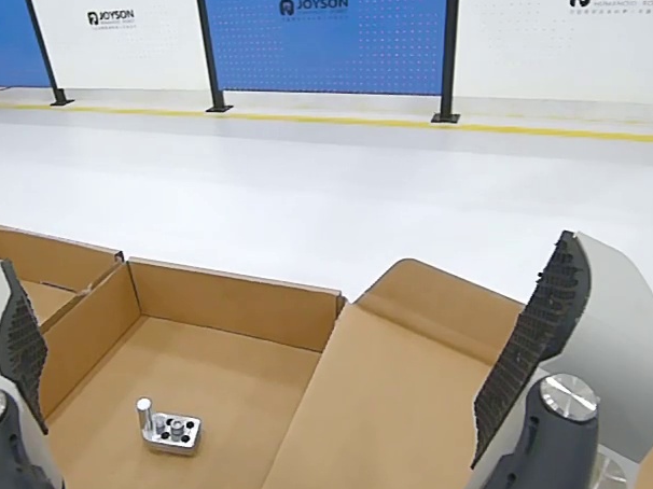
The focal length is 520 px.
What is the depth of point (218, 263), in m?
1.662
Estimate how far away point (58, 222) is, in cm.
203.6
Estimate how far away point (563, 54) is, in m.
2.082
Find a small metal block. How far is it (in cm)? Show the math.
Position in the image: (170, 436)
Opposite edges: (139, 419), (200, 442)
Apparent span = √((200 - 139)² + (442 - 419)²) = 65 px
Actual span ≈ 4.7 cm
Depth = focal length · actual span / apparent span = 520 · 4.7 / 65 = 37.6 cm
